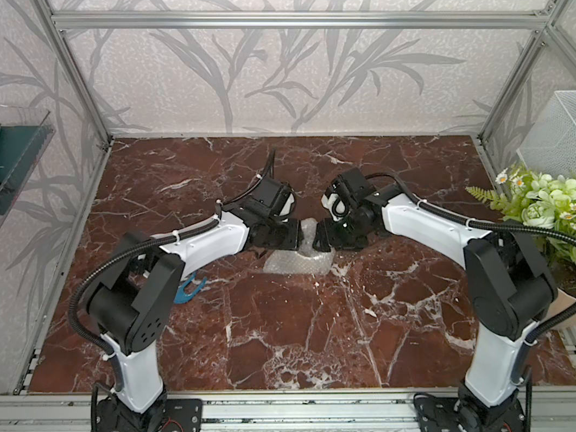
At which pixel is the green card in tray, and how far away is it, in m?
(23, 147), 0.700 m
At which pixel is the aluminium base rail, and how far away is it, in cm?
(51, 420), 76.5 cm
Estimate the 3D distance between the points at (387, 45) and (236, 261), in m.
0.674
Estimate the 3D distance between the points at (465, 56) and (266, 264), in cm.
76.0
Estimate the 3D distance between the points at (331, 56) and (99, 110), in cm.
69.5
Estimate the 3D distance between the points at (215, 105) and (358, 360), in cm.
77.5
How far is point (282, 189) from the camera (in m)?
0.761
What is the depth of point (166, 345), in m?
0.843
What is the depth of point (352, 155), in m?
1.188
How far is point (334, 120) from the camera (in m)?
1.237
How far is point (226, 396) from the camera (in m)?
0.789
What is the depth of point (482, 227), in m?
0.547
